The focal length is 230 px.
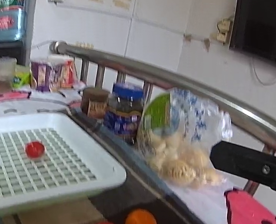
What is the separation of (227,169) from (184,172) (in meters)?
0.240

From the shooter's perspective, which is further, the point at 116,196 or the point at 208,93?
the point at 208,93

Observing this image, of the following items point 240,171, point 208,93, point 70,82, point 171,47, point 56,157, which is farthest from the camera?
point 171,47

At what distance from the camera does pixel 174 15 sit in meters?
1.769

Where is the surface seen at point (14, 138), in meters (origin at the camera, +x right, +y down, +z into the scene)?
(-0.220, 0.041, 0.376)

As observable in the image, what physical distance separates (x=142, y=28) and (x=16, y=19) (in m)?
0.860

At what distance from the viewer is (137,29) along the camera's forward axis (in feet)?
5.329

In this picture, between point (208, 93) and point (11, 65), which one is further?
point (11, 65)

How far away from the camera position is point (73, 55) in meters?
1.092

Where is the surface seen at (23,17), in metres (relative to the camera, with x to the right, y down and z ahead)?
(-0.649, -0.630, 1.231)

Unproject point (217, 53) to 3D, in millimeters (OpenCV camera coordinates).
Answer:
(608, -470, 1676)

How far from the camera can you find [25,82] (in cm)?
72.6

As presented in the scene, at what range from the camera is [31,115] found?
0.434m

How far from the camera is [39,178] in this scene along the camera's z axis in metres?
0.288

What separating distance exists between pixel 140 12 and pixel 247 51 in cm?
76.8

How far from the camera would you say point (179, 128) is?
1.292 ft

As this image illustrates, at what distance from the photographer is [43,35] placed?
1.253 metres

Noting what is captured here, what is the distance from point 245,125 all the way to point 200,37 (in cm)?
147.9

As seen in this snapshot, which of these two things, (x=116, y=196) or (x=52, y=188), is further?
(x=116, y=196)

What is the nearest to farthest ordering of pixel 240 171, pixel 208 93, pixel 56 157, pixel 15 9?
pixel 240 171 < pixel 56 157 < pixel 208 93 < pixel 15 9

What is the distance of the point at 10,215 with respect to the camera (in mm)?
220

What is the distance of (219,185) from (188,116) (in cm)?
15.4

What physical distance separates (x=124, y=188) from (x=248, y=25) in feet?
4.846
